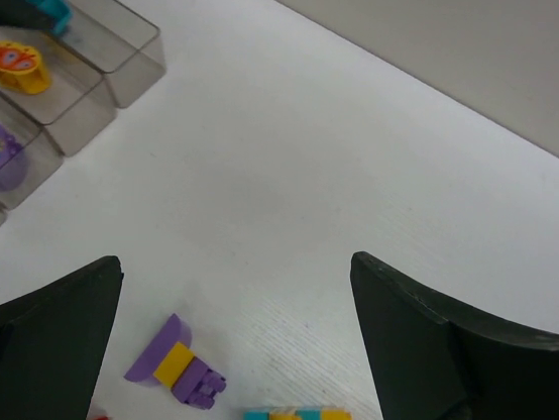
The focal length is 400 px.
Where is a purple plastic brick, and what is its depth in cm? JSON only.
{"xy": [174, 331], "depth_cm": 32.9}
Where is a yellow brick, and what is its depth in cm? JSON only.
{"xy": [179, 358], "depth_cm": 31.7}
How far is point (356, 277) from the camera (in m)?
0.142
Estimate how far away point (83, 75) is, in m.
0.428
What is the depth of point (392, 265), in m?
0.395
